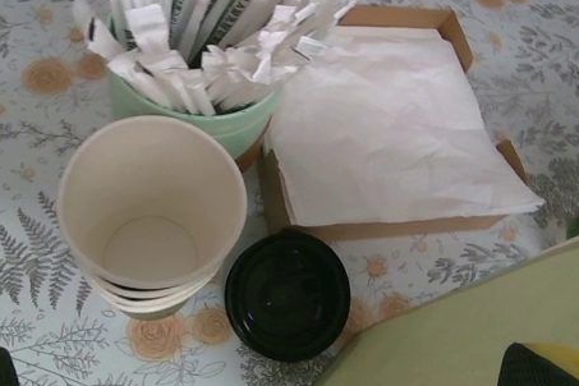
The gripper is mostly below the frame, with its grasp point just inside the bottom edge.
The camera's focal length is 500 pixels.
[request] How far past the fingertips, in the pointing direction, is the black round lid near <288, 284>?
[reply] 23.1 centimetres
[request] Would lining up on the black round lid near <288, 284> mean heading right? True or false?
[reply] true
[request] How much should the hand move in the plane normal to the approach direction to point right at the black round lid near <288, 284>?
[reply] right by 2.7 centimetres, then down by 15.4 centimetres
